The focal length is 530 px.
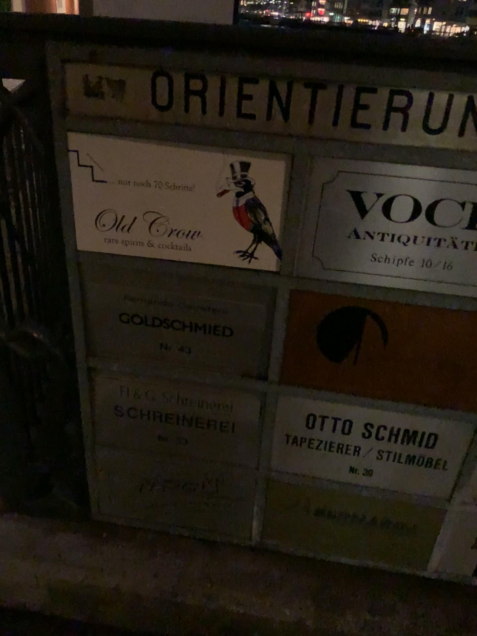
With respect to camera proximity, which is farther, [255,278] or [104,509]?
[104,509]

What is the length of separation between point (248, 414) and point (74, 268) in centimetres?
40

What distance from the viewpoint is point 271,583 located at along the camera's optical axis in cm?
110

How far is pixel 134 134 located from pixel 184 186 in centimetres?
10

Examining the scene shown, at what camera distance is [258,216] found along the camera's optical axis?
774mm

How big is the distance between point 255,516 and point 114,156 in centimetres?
74

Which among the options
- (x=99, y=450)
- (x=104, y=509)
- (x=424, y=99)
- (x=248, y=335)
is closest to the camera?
(x=424, y=99)

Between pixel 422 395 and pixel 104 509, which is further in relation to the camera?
pixel 104 509

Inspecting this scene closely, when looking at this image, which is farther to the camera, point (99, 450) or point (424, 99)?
point (99, 450)

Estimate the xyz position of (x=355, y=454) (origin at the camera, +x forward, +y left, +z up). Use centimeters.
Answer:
(95, -21, -26)

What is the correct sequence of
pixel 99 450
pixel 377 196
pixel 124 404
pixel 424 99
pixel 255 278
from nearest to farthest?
pixel 424 99 < pixel 377 196 < pixel 255 278 < pixel 124 404 < pixel 99 450

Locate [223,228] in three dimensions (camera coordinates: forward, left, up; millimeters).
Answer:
(791, 21, 124)

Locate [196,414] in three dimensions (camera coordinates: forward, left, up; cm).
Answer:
(97, 8, -19)

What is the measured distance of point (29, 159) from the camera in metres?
1.38

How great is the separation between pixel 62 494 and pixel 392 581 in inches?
30.3

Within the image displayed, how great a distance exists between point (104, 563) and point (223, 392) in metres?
0.50

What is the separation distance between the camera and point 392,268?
30.3 inches

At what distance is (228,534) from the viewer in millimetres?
1116

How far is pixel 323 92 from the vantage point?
2.22ft

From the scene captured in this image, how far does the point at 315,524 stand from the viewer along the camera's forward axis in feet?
3.43

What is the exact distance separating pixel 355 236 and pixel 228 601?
2.59 feet

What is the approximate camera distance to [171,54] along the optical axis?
694 millimetres

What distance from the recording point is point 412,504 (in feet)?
3.21
